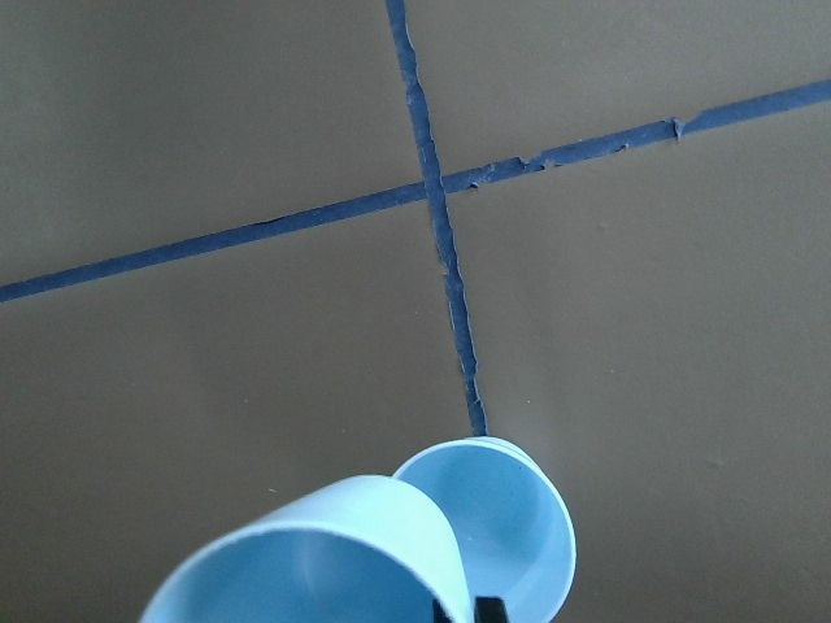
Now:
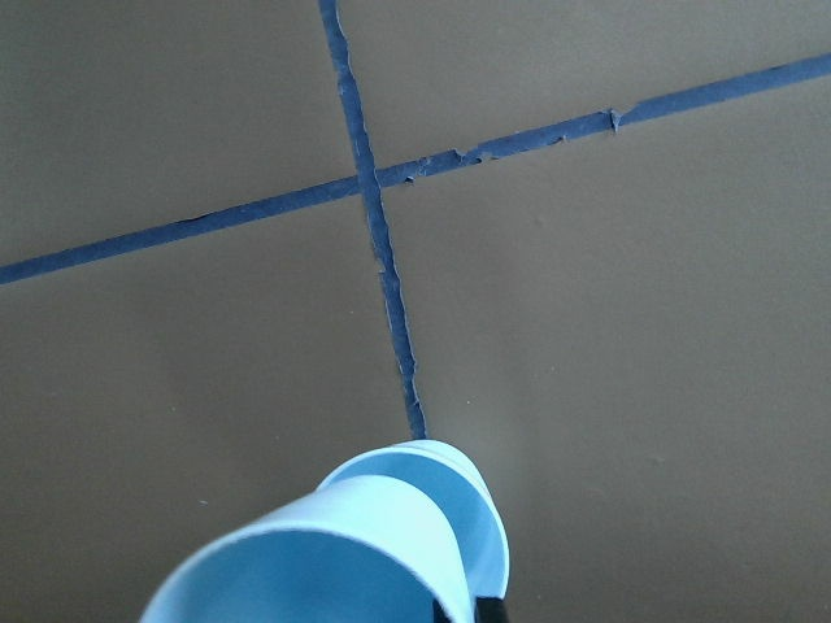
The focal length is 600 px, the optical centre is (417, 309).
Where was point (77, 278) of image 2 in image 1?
[157, 276]
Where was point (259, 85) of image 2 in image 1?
[331, 95]
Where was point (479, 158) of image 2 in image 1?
[543, 166]
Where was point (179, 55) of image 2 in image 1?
[256, 67]
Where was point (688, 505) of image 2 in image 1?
[748, 508]
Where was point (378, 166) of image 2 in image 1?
[444, 173]
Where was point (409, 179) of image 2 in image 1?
[474, 185]
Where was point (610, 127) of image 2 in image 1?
[673, 136]
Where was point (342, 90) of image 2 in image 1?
[410, 100]
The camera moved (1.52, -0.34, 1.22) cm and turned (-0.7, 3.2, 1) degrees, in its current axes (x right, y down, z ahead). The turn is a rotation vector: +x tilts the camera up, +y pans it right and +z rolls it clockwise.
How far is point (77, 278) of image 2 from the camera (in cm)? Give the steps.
Match in image 1: (157, 276)
Lens distortion: small
Without the rotation = (157, 276) rotated by (0.7, -3.2, -1) degrees = (115, 273)
Disparity in x = 115 − 77 = 38 px
Pixels from centre = 115 − 417 = -302 px
Depth = (focal length × move right − pixels from centre × move ahead) ÷ disparity = (600 × 1.52 − (-302) × 1.22) ÷ 38 = (912 − (-368.44)) ÷ 38 = 1280.44 ÷ 38 = 33.7 cm
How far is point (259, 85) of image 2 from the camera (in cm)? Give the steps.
Match in image 1: (331, 95)
Lens distortion: small
Without the rotation = (331, 95) rotated by (0.7, -3.2, -1) degrees = (292, 86)
Disparity in x = 292 − 259 = 33 px
Pixels from centre = 292 − 417 = -125 px
Depth = (focal length × move right − pixels from centre × move ahead) ÷ disparity = (600 × 1.52 − (-125) × 1.22) ÷ 33 = (912 − (-152.5)) ÷ 33 = 1064.5 ÷ 33 = 32.3 cm
